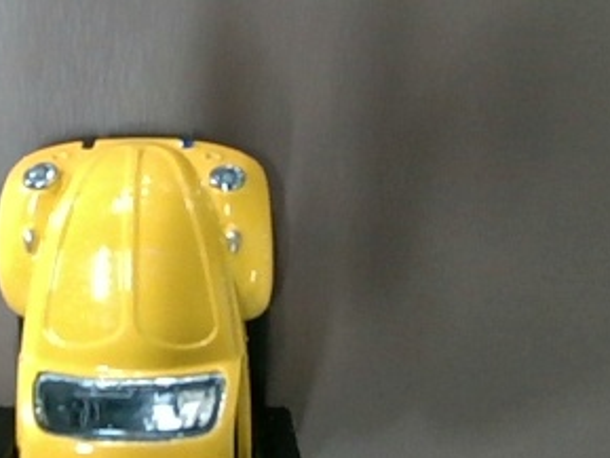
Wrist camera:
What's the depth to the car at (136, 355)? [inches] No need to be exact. Estimated at 5 inches.
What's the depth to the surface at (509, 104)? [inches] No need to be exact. Estimated at 6 inches.
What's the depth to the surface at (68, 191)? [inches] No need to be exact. Estimated at 5 inches.
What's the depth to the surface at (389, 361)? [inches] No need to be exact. Estimated at 6 inches.
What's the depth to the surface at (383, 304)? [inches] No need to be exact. Estimated at 6 inches.
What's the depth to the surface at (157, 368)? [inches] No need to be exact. Estimated at 5 inches.
